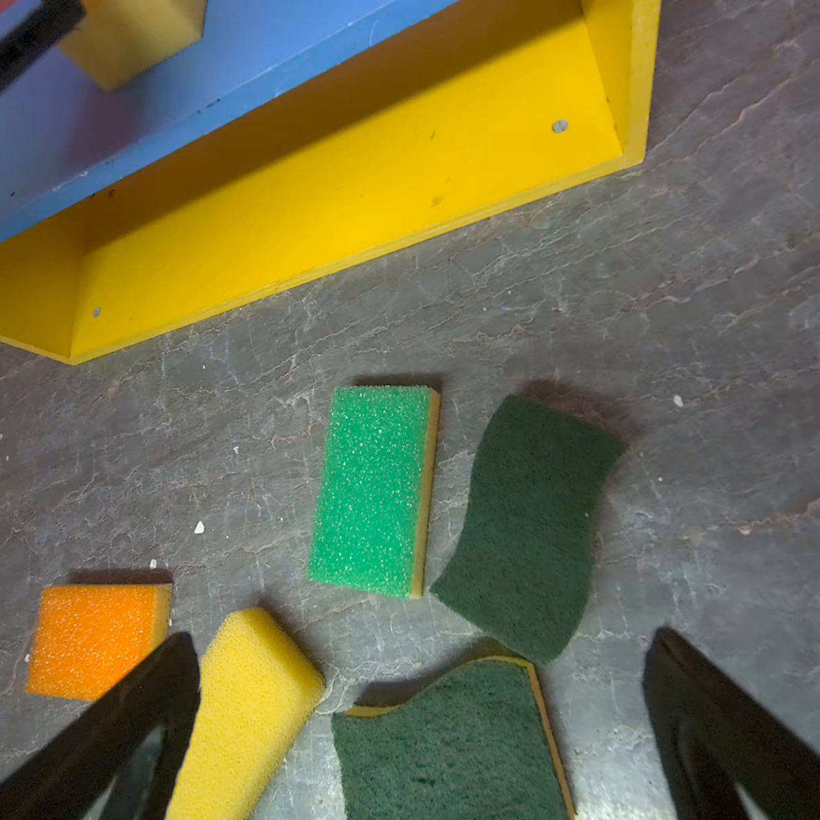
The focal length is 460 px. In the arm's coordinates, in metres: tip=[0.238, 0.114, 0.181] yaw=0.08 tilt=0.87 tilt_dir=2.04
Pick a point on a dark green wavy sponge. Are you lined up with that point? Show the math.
Dark green wavy sponge: at (456, 753)
Going straight down, the gripper lands at: (533, 602)
Offset right in the image ≈ -0.042 m
Offset up in the image ≈ -0.065 m
Image right, in the arm's axes = (cos(yaw), sin(yaw)) = (cos(0.08), sin(0.08)) = (0.997, 0.080)
Image up, in the arm's axes = (-sin(yaw), cos(yaw)) = (-0.080, 0.997)
Move = offset right × image right + offset up × image up = -0.042 × (0.997, 0.080) + (-0.065) × (-0.080, 0.997) = (-0.037, -0.068) m
New position = tip + move = (0.238, 0.114) + (-0.037, -0.068) = (0.201, 0.046) m
Length of the move = √((-0.037)² + (-0.068)²) = 0.077 m
Lined up (within 0.02 m)? 0.077 ≥ 0.02, so no
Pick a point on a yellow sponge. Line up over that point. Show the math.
Yellow sponge: at (261, 687)
Going straight down, the gripper lands at: (533, 602)
Offset right in the image ≈ -0.156 m
Offset up in the image ≈ -0.047 m
Image right, in the arm's axes = (cos(yaw), sin(yaw)) = (cos(0.08), sin(0.08)) = (0.997, 0.080)
Image up, in the arm's axes = (-sin(yaw), cos(yaw)) = (-0.080, 0.997)
Move = offset right × image right + offset up × image up = -0.156 × (0.997, 0.080) + (-0.047) × (-0.080, 0.997) = (-0.152, -0.059) m
New position = tip + move = (0.238, 0.114) + (-0.152, -0.059) = (0.086, 0.055) m
Length of the move = √((-0.152)² + (-0.059)²) = 0.163 m
Already lined up (within 0.02 m)? 0.163 ≥ 0.02, so no
